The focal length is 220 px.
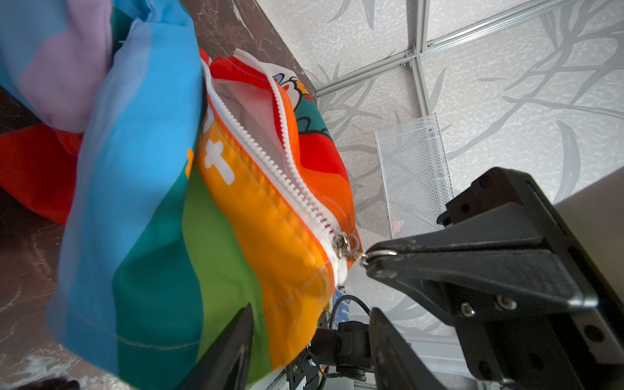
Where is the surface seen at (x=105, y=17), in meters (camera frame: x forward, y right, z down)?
(0.120, -0.113, -0.091)

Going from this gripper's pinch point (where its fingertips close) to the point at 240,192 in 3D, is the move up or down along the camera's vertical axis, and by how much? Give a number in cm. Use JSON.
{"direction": "up", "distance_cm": 5.2}

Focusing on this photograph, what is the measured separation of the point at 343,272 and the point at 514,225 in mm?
85

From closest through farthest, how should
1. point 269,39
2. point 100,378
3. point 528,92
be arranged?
point 100,378, point 269,39, point 528,92

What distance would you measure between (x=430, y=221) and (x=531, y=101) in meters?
0.431

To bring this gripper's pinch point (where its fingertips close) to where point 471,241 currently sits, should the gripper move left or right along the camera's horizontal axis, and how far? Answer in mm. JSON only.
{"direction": "right", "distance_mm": 75}

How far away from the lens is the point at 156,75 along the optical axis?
0.409ft

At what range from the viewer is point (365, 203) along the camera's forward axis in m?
0.800

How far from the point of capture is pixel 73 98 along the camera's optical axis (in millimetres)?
124

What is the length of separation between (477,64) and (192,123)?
91.2 cm

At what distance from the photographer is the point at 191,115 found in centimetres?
13.1

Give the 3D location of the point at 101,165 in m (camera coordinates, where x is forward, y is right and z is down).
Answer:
(0.100, -0.096, -0.012)

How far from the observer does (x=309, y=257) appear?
0.328 ft

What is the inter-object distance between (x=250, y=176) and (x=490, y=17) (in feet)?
3.153

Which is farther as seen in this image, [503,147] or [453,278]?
[503,147]

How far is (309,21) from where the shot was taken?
0.636 meters

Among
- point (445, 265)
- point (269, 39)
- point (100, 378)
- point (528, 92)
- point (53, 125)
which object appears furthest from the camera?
point (528, 92)

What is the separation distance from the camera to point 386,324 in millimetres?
80

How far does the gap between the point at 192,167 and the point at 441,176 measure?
0.734 meters

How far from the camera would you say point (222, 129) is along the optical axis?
128 mm

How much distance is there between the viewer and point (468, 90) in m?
0.711

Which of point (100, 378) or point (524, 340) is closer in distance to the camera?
point (524, 340)

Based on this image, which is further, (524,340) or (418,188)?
(418,188)

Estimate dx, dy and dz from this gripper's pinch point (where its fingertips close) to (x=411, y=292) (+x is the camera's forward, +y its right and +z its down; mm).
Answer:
(26, 56, -1)

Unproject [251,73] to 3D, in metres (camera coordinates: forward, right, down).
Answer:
(0.161, -0.044, -0.083)

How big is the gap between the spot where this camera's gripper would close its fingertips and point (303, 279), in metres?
0.016

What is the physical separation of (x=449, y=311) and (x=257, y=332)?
0.107 metres
